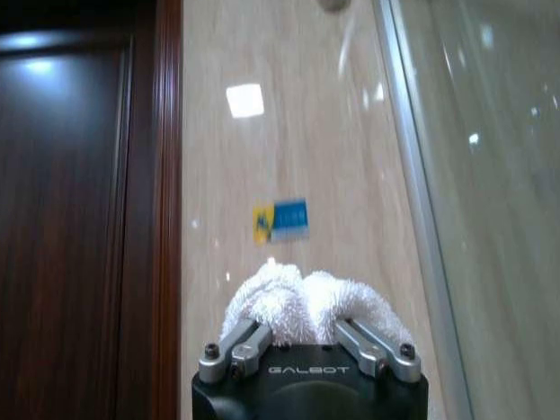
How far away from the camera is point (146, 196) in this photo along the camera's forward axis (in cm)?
73.0

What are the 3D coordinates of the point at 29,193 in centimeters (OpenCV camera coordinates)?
(-64.1, -3.1, 75.1)

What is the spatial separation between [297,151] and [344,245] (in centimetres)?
18.9

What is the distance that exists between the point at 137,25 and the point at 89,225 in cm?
43.3

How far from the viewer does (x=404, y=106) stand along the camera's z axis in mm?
656

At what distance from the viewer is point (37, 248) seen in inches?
28.37

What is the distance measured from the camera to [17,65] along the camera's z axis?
836 mm

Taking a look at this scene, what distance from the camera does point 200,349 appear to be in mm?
571

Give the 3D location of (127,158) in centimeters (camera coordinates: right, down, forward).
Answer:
(-39.4, -9.9, 75.7)

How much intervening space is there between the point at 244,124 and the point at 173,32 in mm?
272

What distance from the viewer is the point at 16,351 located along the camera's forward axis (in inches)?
26.42

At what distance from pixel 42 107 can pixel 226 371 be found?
3.141 feet

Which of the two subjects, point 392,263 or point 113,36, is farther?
point 113,36

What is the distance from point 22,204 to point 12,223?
0.041 metres

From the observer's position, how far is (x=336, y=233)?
0.613 m

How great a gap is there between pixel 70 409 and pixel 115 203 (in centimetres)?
35.8

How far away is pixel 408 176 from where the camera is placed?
628mm

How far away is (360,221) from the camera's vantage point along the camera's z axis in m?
0.617

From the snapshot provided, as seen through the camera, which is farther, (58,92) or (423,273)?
(58,92)

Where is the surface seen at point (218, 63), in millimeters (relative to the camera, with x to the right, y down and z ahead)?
(-151, -272, 729)

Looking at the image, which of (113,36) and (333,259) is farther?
(113,36)
